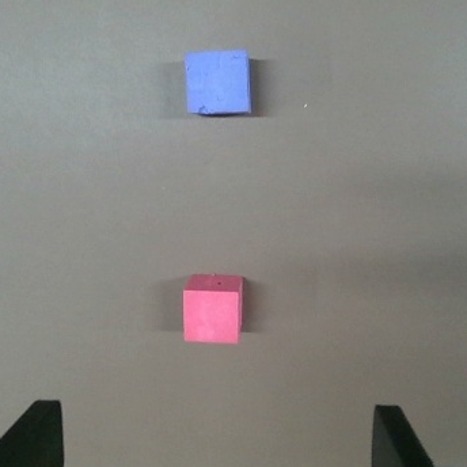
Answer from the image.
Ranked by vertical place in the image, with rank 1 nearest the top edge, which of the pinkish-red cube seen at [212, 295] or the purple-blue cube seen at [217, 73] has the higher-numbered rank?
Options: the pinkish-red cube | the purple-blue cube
the pinkish-red cube
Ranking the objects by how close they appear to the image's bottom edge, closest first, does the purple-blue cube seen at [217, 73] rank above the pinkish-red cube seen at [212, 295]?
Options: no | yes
no
